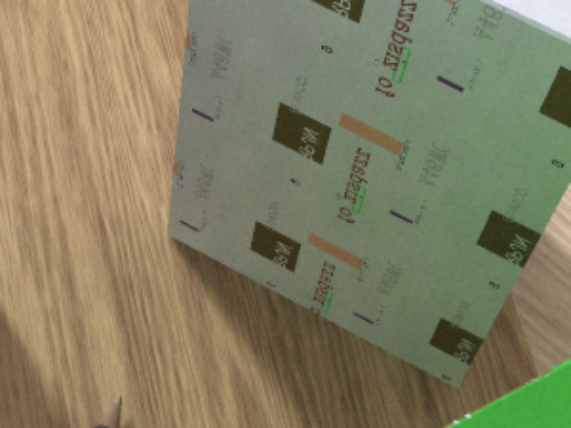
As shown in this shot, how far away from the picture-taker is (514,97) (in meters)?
0.328

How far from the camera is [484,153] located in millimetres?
348

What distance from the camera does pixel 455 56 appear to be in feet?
1.072

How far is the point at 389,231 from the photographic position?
39.3cm

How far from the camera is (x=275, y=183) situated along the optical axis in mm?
403

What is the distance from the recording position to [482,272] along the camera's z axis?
38.7 centimetres

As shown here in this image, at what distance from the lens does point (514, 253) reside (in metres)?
0.373

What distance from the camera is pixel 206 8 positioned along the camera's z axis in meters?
0.358
